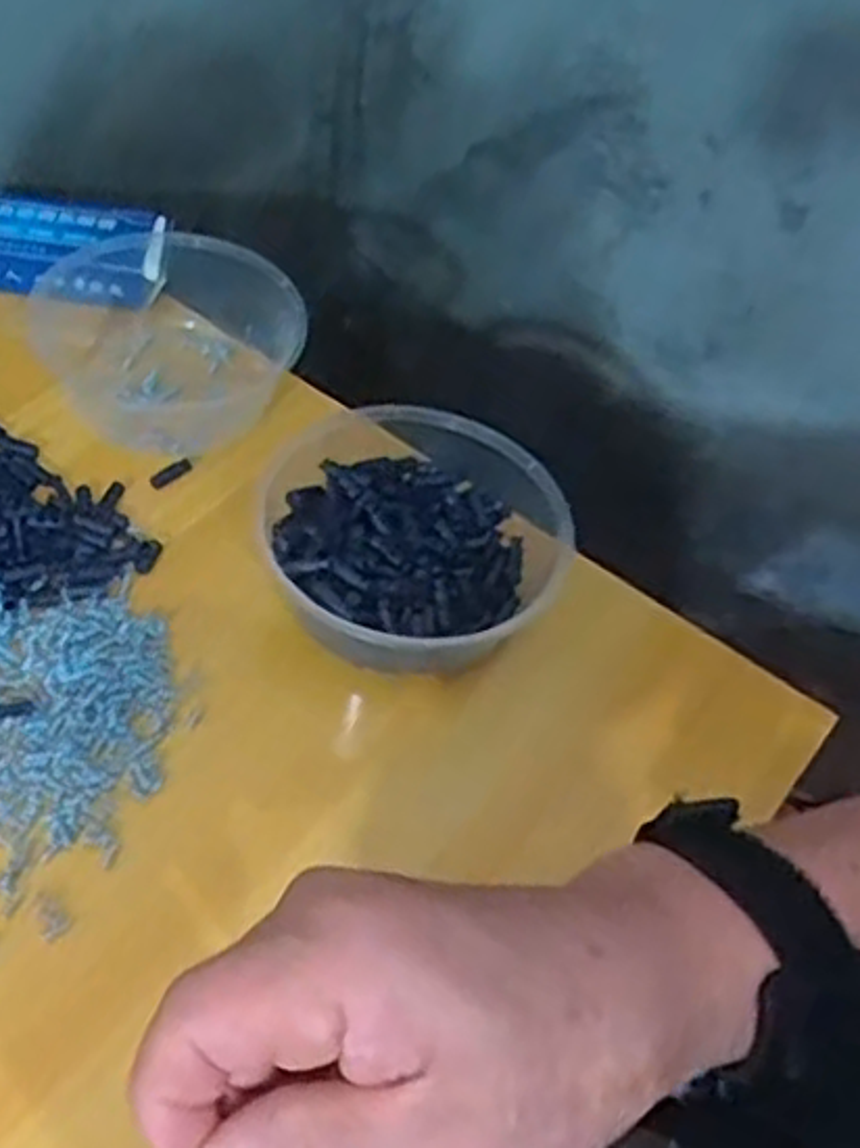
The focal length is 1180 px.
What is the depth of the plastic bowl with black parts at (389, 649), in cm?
54.8
